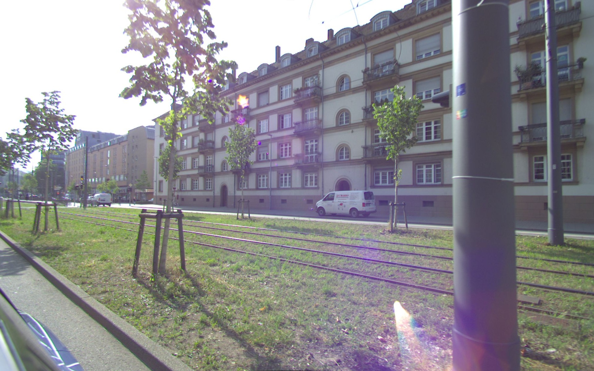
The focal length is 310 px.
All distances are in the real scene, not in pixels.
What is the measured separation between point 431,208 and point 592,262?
15903 mm

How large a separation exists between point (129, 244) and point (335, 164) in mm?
20474

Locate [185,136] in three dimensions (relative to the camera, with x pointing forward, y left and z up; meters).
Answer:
(48.47, 16.81, 7.29)

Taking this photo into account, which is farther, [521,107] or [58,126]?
[521,107]

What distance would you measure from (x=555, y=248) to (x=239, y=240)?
34.7 feet

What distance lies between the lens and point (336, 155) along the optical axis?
28782 millimetres

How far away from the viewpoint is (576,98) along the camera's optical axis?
58.0ft

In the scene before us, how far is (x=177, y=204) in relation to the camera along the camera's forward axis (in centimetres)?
4839

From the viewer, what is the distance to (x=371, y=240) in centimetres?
1179

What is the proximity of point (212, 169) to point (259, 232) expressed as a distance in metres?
29.6

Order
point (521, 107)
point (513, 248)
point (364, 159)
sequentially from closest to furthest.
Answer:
point (513, 248) → point (521, 107) → point (364, 159)

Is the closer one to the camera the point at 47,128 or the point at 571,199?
the point at 47,128

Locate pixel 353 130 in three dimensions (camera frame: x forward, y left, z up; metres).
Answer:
(27.60, -5.47, 4.67)

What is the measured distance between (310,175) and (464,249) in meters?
22.0

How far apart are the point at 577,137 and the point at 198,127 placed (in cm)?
4026

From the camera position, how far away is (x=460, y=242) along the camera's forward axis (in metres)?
10.9

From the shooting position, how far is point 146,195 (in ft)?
232

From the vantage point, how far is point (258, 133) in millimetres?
36872

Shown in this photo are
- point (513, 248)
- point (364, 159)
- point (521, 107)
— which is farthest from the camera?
point (364, 159)

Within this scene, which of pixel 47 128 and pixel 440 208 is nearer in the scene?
pixel 47 128

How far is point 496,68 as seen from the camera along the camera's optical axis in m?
1.87

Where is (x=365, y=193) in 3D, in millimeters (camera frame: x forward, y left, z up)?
(26544, -6259, -721)

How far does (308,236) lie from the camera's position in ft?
45.9
